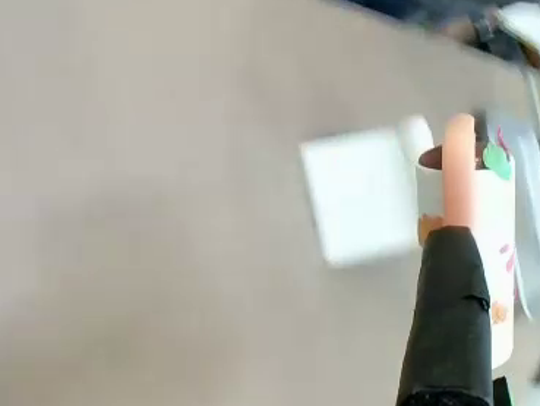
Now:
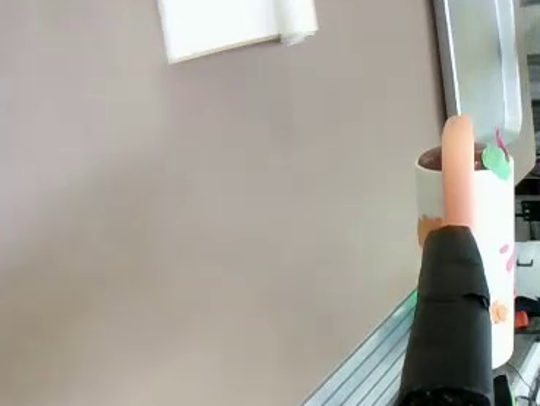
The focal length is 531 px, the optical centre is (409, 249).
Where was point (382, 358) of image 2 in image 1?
out of view
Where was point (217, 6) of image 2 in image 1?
[365, 214]
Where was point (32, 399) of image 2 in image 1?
out of view
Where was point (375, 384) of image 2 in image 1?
out of view
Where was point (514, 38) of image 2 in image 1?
out of view
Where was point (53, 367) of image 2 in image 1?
out of view
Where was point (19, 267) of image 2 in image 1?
out of view
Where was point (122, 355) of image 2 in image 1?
out of view
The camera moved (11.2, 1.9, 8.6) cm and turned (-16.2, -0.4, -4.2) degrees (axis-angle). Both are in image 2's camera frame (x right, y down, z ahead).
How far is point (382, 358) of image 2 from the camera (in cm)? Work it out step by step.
In image 1: out of view, so can't triangulate
Depth ≈ 90.6 cm
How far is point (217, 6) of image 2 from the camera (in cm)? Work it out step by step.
In image 1: (365, 214)
Lens distortion: too large to triangulate
Depth ≈ 34.4 cm
